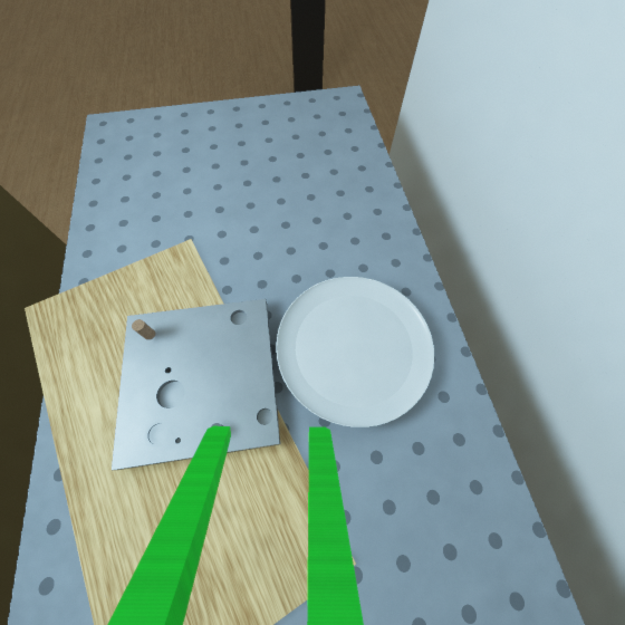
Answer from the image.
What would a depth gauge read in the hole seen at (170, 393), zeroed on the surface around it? 0.009 meters
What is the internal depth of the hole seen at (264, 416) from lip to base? 0.009 meters
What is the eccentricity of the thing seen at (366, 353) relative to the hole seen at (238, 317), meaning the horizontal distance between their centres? 0.172 meters
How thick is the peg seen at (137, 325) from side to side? 0.017 meters
